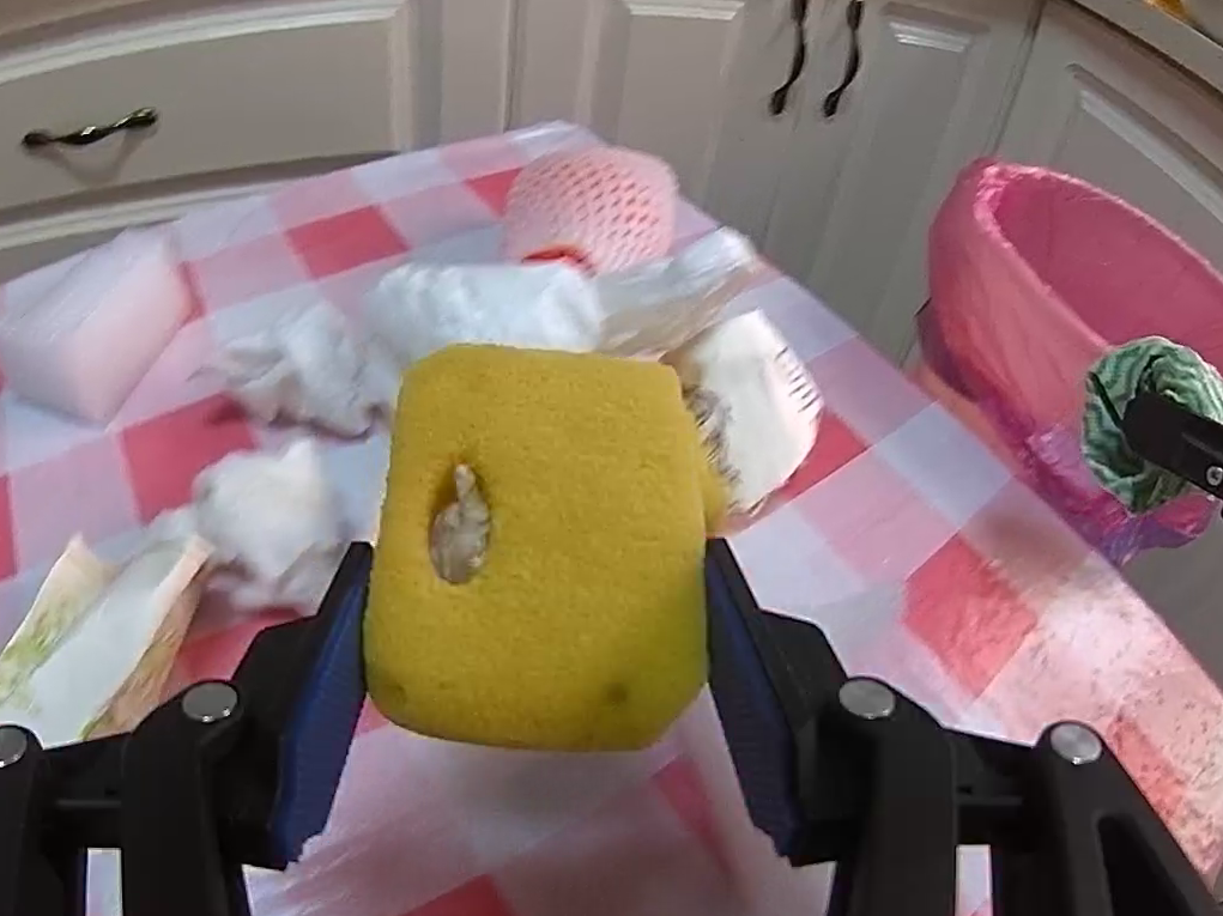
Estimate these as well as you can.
required jaw opening for the yellow sponge at pixel (573, 641) ... 50mm.
depth to the pink lined trash bin at pixel (1005, 371) ... 316mm.
the yellow sponge at pixel (573, 641) depth estimate ... 105mm.
straight-line distance the yellow sponge at pixel (573, 641) to the pink lined trash bin at pixel (1005, 371) ... 313mm.
